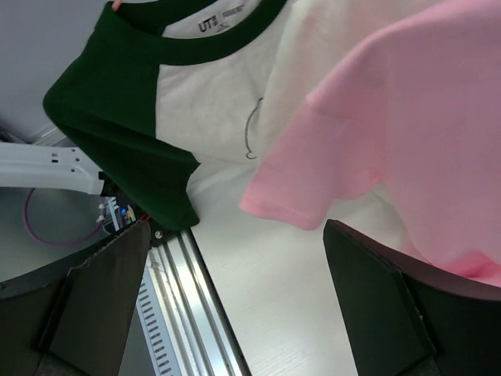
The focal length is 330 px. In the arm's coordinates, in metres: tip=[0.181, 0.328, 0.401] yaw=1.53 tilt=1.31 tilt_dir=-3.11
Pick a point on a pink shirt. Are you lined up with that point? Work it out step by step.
Pink shirt: pixel (404, 115)
Spot straight below the gripper: (303, 301)
Gap right in the picture ~ 0.091 m
Gap up in the picture ~ 0.063 m
Picture right, in the arm's axes = (cos(yaw), sin(yaw)) = (cos(1.53), sin(1.53)) = (0.041, 0.999)
Picture up, in the arm's axes = (-sin(yaw), cos(yaw)) = (-0.999, 0.041)
Move = gap right * picture right + gap up * picture up = 0.091 * (0.041, 0.999) + 0.063 * (-0.999, 0.041) = (-0.059, 0.093) m
New position = tip + move = (0.181, 0.328) + (-0.059, 0.093) = (0.122, 0.421) m
Distance to move = sqrt((-0.059)**2 + 0.093**2) = 0.110 m
Lined up (within 0.02 m)? 0.110 >= 0.02, so no
